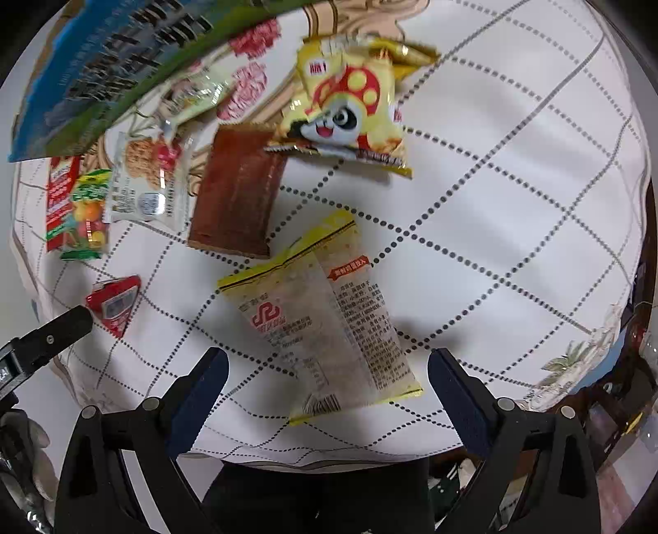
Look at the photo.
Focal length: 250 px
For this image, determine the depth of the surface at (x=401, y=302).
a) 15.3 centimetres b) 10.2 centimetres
a
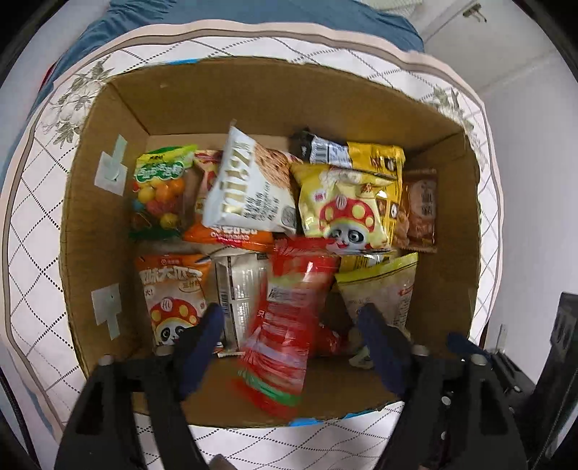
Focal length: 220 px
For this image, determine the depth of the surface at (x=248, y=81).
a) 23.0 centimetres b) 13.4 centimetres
b
